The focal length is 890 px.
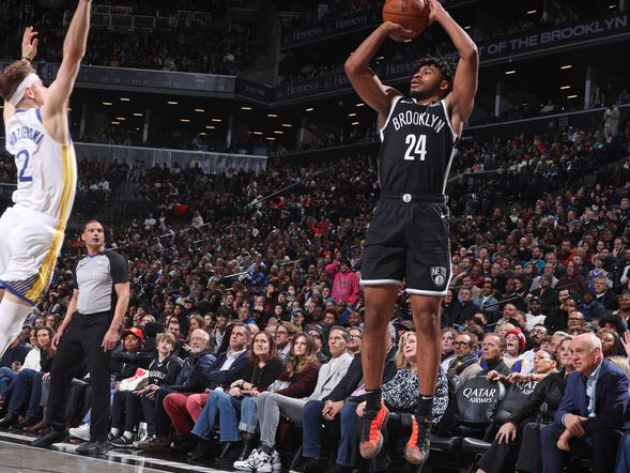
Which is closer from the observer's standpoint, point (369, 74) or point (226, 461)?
point (369, 74)

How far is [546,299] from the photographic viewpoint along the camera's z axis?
39.2ft

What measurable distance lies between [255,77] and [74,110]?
8087 mm

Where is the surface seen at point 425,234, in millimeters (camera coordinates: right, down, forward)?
(604, -9, 4893)

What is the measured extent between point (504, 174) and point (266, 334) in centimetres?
1316

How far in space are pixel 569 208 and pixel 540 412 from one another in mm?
10269

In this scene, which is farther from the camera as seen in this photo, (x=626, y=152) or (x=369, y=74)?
(x=626, y=152)

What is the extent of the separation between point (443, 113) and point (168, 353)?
19.7 ft

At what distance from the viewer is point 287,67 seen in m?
38.0

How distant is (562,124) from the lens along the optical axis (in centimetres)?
2651

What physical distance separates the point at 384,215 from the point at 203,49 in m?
33.5

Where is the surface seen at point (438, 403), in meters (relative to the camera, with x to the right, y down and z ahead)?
(1.09, 1.48, 7.94)

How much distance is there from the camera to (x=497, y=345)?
8.19 m

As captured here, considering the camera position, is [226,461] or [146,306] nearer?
[226,461]

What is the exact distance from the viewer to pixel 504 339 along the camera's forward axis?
8587 mm

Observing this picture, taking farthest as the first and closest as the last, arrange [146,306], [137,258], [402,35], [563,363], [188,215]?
[188,215]
[137,258]
[146,306]
[563,363]
[402,35]

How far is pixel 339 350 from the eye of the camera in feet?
29.3

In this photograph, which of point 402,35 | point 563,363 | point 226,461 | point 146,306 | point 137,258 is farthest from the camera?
point 137,258

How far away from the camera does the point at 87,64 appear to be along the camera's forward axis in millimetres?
35665

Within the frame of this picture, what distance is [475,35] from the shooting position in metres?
31.8

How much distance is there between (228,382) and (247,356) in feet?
1.10

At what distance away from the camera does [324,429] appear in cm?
854

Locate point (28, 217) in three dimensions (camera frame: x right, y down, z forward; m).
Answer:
(-1.62, -0.11, 5.07)
